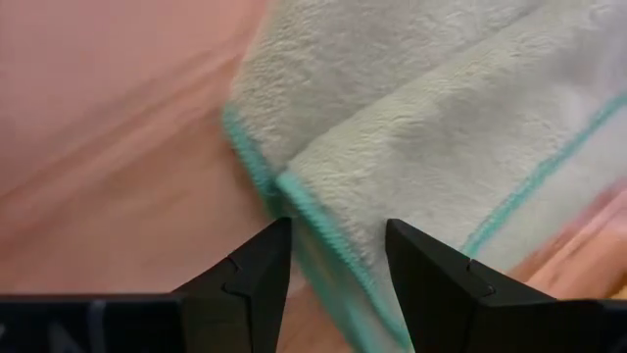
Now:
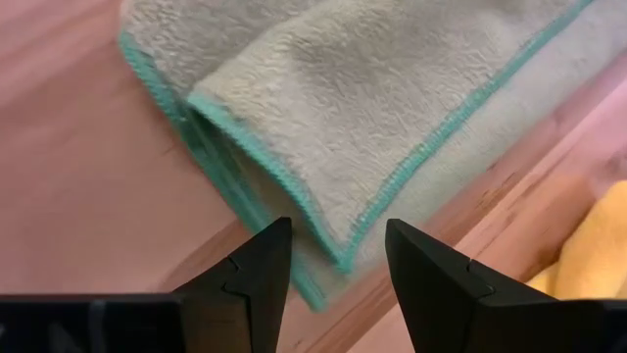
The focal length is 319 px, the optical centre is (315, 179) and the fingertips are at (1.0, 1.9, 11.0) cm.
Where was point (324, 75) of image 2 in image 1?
[414, 150]
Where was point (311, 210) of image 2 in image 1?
[369, 283]
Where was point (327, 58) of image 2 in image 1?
[419, 134]
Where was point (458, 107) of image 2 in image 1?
[527, 177]
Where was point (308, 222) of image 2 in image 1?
[366, 294]
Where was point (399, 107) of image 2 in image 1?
[472, 175]
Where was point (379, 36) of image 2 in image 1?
[466, 112]
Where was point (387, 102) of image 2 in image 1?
[462, 170]
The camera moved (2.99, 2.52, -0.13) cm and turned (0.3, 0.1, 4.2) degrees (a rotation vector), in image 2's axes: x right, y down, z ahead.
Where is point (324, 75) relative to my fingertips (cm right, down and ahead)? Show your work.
Match in image 1: (414, 150)
Lens distortion: small
Corrected for the turn = (414, 150) rotated by (-0.3, -0.1, -4.2) degrees = (411, 145)
Shift in x = 411 - 324 = 87 px
Pixels from centre = 411 - 315 = 96 px
Depth = (focal length * move right - pixels from centre * move ahead) / shift = (319 * 2.99 - 96 * (-0.13)) / 87 = (953.81 - (-12.48)) / 87 = 966.29 / 87 = 11.1 cm
Right of the camera = (x - centre x) * depth / focal length = (324 - 315) * 11.1 / 319 = 0.3 cm
Down from the camera = (y - centre y) * depth / focal length = (75 - 179) * 11.1 / 319 = -3.6 cm
Offset = (right, down, depth) - fingertips = (0.3, -3.6, 11.1) - (1.0, 1.9, 11.0) = (-0.7, -5.5, 0.1) cm
Would closing now pinch that exact spot? no
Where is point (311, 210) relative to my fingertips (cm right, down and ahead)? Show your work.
Match in image 1: (369, 283)
Lens distortion: small
Corrected for the turn = (369, 283) rotated by (-0.3, -0.1, -4.2) degrees = (376, 281)
Shift in y = 281 - 210 = 71 px
Pixels from centre = 281 - 179 = 102 px
Depth = (focal length * move down - pixels from centre * move ahead) / shift = (319 * 2.52 - 102 * (-0.13)) / 71 = (803.88 - (-13.26)) / 71 = 817.14 / 71 = 11.5 cm
Right of the camera = (x - centre x) * depth / focal length = (311 - 315) * 11.5 / 319 = -0.1 cm
Down from the camera = (y - centre y) * depth / focal length = (210 - 179) * 11.5 / 319 = 1.1 cm
Offset = (right, down, depth) - fingertips = (-0.1, 1.1, 11.5) - (1.0, 1.9, 11.0) = (-1.1, -0.8, 0.5) cm
Would closing now pinch that exact spot? maybe
